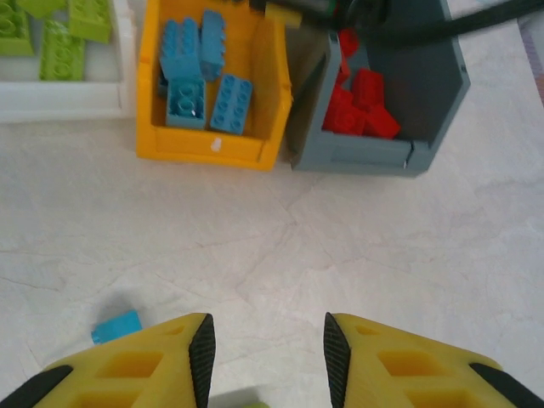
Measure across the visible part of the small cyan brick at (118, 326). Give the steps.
Physical size ≈ 3.5 cm
Edge pixels: (91, 336), (140, 319)
Size in the image = sqrt((140 - 91)^2 + (336 - 319)^2) = 52 px
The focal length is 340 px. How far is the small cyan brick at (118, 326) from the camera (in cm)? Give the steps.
Depth = focal length * physical size / size in the image = 340 * 3.5 / 52 = 22.9 cm
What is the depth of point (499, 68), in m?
0.549
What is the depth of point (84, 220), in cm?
27.1
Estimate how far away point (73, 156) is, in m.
0.282
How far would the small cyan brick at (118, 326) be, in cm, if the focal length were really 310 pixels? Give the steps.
Depth = focal length * physical size / size in the image = 310 * 3.5 / 52 = 20.9 cm
